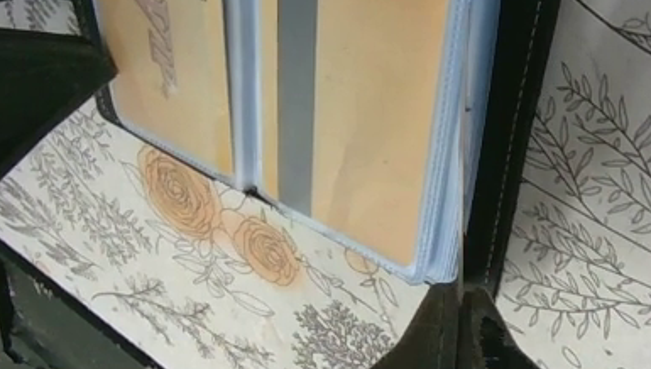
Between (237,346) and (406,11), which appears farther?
(237,346)

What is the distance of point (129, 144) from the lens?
0.281 metres

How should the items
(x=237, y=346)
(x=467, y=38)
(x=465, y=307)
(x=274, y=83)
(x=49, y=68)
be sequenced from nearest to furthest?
(x=465, y=307) < (x=467, y=38) < (x=274, y=83) < (x=49, y=68) < (x=237, y=346)

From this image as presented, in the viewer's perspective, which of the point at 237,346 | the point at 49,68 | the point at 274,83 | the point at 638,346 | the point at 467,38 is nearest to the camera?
the point at 467,38

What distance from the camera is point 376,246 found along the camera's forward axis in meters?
0.204

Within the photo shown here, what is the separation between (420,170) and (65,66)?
0.394 feet

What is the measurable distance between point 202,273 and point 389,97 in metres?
0.141

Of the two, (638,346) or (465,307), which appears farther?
(638,346)

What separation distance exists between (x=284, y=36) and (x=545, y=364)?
4.52 inches

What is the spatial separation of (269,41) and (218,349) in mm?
159

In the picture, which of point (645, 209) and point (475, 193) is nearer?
point (645, 209)

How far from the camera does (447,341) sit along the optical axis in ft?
0.357

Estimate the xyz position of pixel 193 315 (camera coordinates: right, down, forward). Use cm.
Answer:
(-5.2, 5.4, 31.1)

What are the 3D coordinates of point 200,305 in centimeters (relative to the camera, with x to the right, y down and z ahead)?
(-4.8, 4.8, 30.4)

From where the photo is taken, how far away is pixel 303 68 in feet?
0.629

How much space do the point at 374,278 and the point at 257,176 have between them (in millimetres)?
47

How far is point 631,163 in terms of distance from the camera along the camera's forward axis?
0.156m

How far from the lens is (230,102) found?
21.7 cm

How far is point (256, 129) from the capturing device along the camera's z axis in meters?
0.215

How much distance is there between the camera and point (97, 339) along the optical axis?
378mm

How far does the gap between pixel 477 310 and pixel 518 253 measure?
0.231ft

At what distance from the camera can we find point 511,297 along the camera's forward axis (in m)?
0.197

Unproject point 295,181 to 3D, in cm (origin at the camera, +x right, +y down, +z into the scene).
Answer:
(-0.8, -0.1, 21.6)
